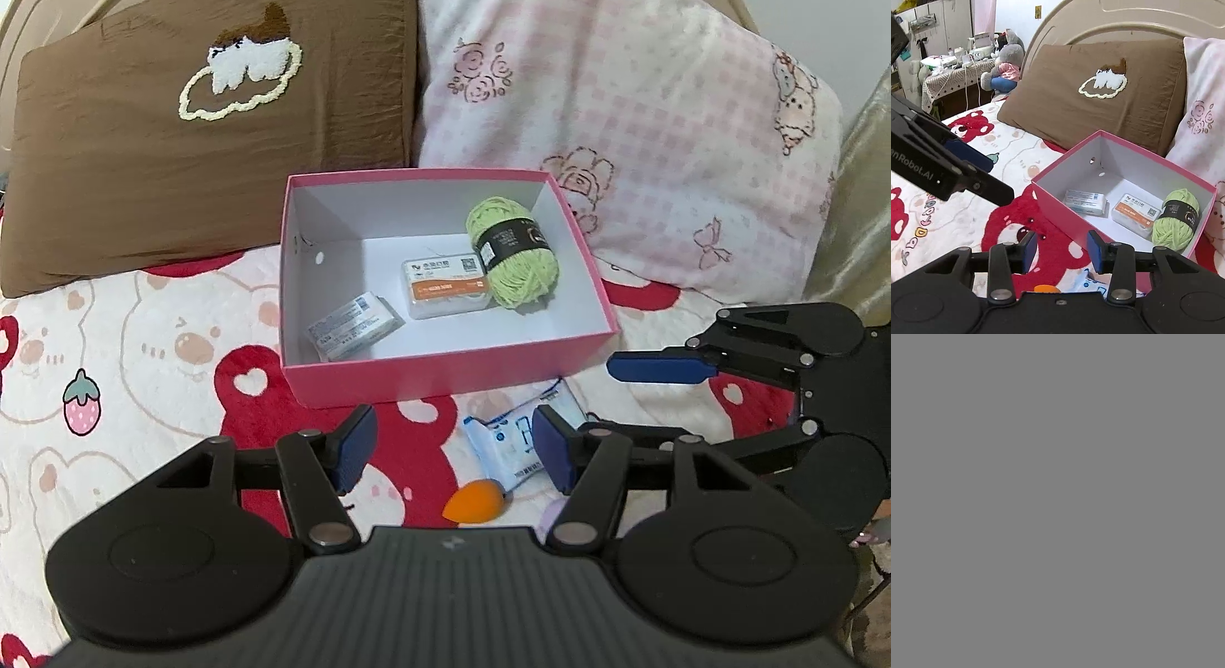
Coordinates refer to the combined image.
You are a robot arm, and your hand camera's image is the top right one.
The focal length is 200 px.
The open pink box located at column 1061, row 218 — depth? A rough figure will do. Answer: 0.36 m
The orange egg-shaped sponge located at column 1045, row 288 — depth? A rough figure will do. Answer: 0.30 m
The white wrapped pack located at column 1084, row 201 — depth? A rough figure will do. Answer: 0.42 m
